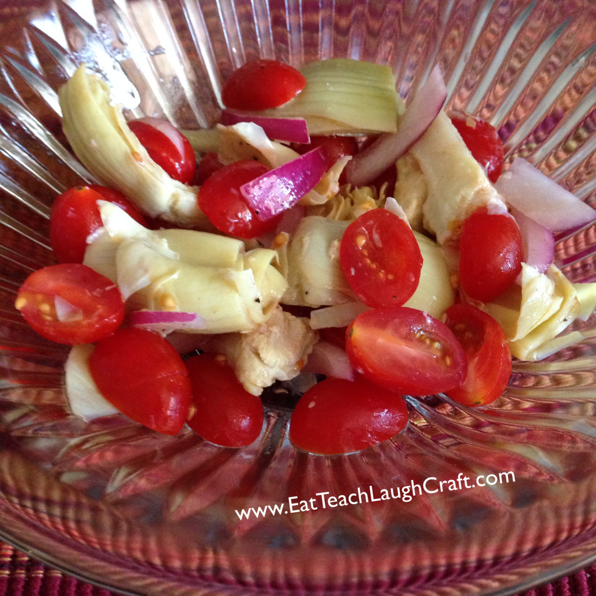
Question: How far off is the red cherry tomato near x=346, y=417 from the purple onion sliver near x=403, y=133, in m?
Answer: About 0.069m.

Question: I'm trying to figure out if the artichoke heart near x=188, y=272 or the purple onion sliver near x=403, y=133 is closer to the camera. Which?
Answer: The artichoke heart, by the look of it.

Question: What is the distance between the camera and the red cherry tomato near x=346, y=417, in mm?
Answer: Maybe 151mm.

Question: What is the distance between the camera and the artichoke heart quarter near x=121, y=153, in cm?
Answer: Depth: 15.5cm.

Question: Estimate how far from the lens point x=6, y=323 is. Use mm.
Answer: Somewhere near 155mm.

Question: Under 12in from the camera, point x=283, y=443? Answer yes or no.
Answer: yes

